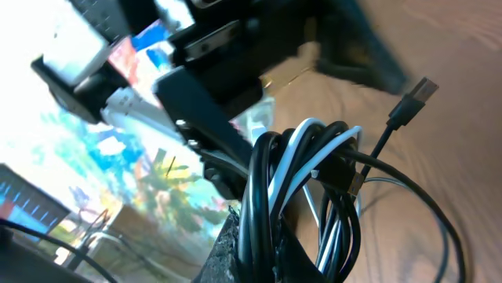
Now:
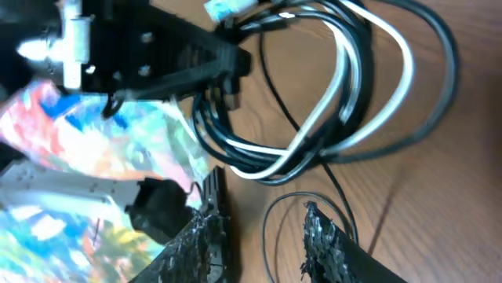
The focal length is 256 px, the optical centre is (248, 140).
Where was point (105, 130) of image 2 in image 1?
hidden
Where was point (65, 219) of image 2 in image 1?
[126, 143]
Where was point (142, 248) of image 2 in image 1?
[181, 188]
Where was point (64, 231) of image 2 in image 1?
[122, 152]
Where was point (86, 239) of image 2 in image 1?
[138, 165]
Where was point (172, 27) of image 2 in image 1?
moved
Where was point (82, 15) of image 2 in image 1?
out of view
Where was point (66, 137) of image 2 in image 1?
[143, 70]
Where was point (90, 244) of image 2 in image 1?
[140, 170]
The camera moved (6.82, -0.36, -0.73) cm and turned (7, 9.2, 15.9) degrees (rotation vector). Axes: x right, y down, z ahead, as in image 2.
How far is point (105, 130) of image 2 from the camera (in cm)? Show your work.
Match in image 1: hidden, so can't triangulate
Depth by eye ≈ 93.6 cm
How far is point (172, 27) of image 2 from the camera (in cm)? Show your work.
Match in image 1: it moved, so can't triangulate
Depth by eye ≈ 16.3 cm
